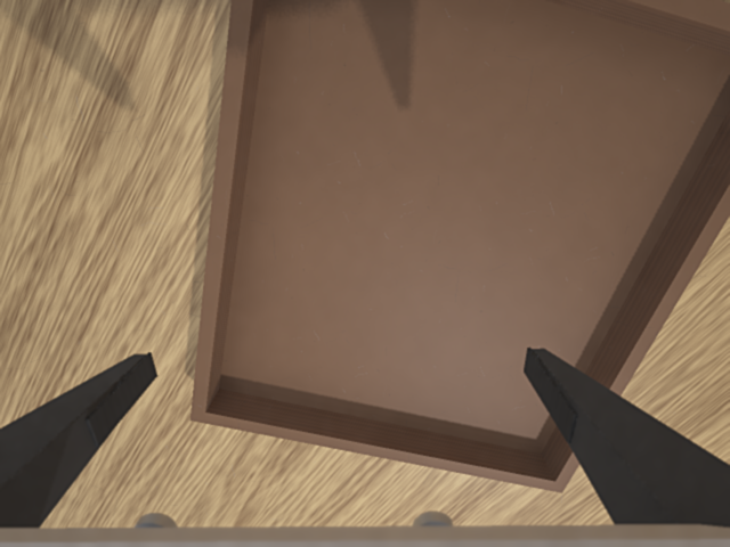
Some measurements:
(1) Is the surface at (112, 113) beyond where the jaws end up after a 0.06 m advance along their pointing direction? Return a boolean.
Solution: True
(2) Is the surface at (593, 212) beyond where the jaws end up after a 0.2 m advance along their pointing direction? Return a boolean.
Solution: False
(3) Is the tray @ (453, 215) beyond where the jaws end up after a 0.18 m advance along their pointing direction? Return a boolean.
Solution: False
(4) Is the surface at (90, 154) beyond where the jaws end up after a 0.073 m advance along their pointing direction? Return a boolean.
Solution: True
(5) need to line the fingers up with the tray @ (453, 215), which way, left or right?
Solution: right
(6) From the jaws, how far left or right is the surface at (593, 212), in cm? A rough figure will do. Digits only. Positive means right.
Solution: +12
